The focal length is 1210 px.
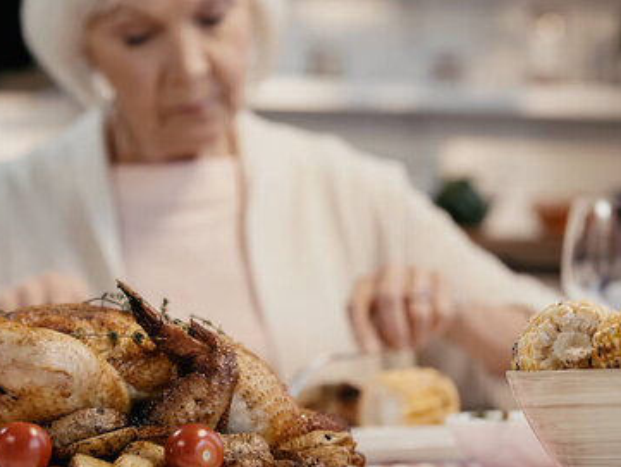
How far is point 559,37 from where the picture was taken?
405cm

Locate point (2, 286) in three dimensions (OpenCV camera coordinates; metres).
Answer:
(-0.50, 0.09, 2.00)

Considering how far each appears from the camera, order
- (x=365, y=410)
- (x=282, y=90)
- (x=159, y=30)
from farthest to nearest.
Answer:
(x=282, y=90), (x=159, y=30), (x=365, y=410)

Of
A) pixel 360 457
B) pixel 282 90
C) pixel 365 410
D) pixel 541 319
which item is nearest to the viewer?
pixel 541 319

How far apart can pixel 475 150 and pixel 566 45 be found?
48 centimetres

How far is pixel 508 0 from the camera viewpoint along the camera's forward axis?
13.3 feet

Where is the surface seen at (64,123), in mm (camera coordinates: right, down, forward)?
(-763, -342, 3794)

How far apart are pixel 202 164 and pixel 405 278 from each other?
2.20ft

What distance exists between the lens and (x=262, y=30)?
79.4 inches

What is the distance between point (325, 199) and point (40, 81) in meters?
1.86

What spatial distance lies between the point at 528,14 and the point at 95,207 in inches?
97.4

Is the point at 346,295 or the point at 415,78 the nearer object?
the point at 346,295

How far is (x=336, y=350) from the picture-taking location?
1.98 meters

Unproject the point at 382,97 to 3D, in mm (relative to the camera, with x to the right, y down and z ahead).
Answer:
(227, -427, 3799)

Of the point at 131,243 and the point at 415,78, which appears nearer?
the point at 131,243

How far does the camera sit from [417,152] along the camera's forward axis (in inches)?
159

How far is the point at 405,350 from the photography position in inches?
56.1

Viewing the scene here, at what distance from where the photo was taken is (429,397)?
126cm

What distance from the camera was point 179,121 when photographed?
6.17 feet

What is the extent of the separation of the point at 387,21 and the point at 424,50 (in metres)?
0.15

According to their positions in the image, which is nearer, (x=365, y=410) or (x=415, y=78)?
(x=365, y=410)

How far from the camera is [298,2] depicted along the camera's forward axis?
3.95 metres

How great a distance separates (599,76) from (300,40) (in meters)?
1.02
